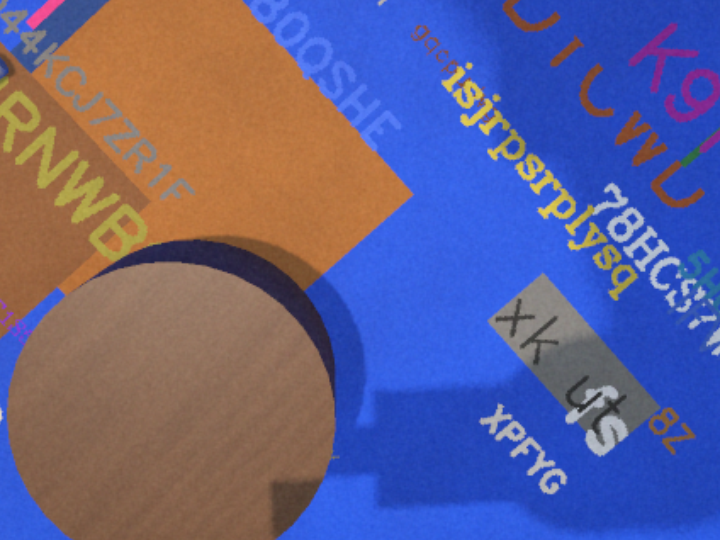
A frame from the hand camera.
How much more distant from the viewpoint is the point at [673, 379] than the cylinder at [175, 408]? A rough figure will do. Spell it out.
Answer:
Three centimetres
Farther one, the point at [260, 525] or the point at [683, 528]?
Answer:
The point at [683, 528]
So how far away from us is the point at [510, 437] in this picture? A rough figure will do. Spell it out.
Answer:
Eighteen centimetres
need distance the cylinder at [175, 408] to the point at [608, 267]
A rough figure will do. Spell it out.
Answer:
Nine centimetres
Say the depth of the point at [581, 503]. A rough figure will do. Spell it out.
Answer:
Eighteen centimetres
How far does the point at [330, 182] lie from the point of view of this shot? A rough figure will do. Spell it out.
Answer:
Seventeen centimetres
